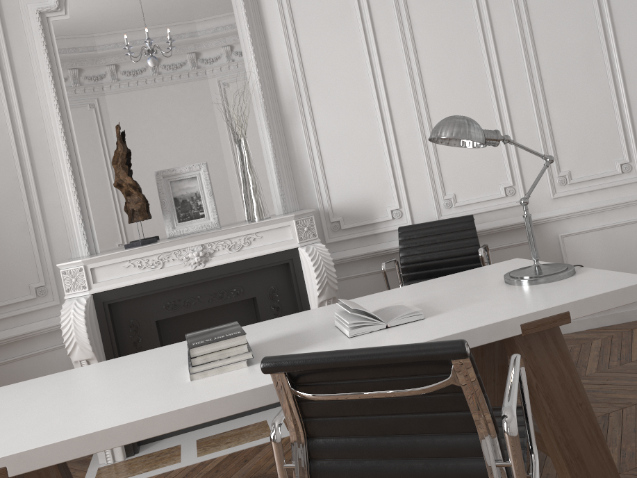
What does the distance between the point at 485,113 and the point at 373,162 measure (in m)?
0.80

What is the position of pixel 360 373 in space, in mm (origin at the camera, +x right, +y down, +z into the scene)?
(95, 299, 1400)

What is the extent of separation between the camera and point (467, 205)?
4.07 meters

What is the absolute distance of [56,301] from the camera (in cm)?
377

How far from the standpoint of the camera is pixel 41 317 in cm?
374

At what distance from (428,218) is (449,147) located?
1.60 ft

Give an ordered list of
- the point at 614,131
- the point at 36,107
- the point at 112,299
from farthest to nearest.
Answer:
the point at 614,131, the point at 36,107, the point at 112,299

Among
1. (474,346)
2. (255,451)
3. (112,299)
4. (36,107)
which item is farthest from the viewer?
(36,107)

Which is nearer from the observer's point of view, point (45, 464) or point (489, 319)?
point (45, 464)

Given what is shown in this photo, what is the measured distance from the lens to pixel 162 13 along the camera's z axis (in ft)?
12.6

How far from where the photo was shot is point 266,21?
401cm

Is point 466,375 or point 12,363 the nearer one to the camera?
point 466,375

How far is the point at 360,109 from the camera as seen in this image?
4.04m

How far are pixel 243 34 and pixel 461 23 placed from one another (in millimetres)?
1437

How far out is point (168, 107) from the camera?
12.7 ft

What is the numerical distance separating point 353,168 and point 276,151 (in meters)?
0.52

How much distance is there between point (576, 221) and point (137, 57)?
120 inches

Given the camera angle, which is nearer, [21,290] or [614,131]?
[21,290]

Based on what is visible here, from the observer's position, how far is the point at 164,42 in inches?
151

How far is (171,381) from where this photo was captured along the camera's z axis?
6.75 ft

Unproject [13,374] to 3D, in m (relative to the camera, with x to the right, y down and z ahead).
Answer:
(-1.79, 0.79, 3.67)

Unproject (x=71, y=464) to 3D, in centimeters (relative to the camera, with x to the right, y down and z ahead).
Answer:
(-141, 128, 361)

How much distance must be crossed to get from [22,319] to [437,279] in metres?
2.48
